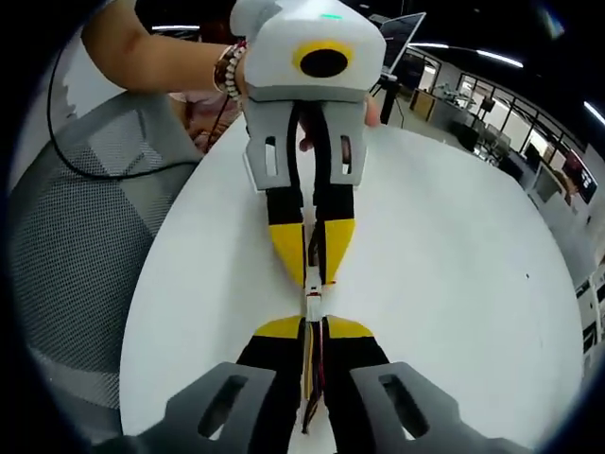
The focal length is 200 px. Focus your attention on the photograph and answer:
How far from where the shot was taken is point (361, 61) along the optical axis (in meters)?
0.072

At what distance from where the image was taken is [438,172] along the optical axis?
14.03 inches

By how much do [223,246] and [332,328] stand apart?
5.53 inches

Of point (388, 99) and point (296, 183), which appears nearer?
point (296, 183)

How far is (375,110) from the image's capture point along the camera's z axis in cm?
12.2

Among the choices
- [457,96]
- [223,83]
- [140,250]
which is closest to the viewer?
[223,83]

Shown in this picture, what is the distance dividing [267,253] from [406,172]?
0.289 meters

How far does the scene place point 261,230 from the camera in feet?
0.678

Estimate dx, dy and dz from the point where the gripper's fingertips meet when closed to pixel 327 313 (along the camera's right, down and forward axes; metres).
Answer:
(0.004, 0.014, 0.030)

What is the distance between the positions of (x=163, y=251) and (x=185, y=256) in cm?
3.3

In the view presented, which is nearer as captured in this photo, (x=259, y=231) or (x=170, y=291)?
(x=170, y=291)

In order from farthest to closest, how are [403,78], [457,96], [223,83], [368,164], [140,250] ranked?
[403,78]
[457,96]
[368,164]
[140,250]
[223,83]

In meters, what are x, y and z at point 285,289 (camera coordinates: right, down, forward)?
(-0.020, 0.052, 0.167)

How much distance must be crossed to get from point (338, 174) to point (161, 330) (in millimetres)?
193

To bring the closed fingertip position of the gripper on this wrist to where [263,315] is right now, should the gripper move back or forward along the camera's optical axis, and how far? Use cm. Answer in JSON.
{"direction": "forward", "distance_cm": 2.2}

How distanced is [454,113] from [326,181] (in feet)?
16.619

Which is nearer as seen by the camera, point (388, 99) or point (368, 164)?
point (368, 164)

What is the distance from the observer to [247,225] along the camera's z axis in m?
0.208

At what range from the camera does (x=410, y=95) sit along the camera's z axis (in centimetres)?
391.3

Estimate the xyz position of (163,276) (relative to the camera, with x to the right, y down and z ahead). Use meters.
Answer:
(-0.145, 0.046, 0.155)

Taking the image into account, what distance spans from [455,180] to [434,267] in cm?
28.6

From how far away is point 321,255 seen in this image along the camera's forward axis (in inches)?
5.33

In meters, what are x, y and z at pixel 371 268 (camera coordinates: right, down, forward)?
(0.062, 0.038, 0.190)

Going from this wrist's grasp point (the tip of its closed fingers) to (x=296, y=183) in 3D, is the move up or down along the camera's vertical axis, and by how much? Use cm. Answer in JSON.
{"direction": "up", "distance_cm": 8.5}

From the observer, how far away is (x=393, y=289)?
177 millimetres

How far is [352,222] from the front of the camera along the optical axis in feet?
0.426

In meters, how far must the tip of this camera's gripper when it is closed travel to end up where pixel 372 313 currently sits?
0.058
